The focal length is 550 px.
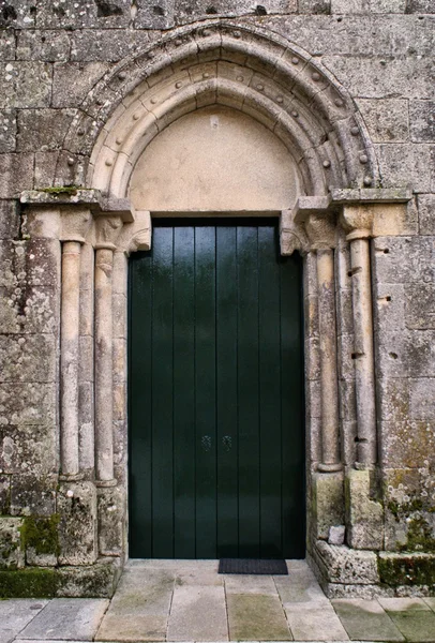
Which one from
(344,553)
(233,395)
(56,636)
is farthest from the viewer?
(233,395)

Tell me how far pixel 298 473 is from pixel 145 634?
168 cm

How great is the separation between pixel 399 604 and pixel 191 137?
361cm

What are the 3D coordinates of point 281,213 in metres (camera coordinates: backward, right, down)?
(-4.32, 0.50, -0.84)

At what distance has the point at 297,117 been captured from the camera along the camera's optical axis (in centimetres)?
414

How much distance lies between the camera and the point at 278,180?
14.3ft

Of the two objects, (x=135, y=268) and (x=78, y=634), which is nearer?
(x=78, y=634)

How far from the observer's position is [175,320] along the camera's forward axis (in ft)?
14.3

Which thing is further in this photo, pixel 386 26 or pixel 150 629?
pixel 386 26

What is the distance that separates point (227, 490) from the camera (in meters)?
4.25

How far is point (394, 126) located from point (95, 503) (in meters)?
3.37

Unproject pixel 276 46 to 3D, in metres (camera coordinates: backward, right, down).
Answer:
(-3.99, 0.43, -1.98)

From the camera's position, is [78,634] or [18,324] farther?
[18,324]

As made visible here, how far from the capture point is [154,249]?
441 cm

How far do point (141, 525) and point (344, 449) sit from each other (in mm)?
1644

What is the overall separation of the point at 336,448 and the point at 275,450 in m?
0.50

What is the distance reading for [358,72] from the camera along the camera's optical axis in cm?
398

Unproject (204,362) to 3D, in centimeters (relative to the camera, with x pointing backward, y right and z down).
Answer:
(-433, -10, 32)

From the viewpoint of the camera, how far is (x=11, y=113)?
3.94 metres

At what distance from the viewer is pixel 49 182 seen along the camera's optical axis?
3896mm

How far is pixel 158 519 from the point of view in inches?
167

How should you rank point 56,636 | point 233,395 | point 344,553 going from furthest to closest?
1. point 233,395
2. point 344,553
3. point 56,636

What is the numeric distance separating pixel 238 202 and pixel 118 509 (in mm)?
2443
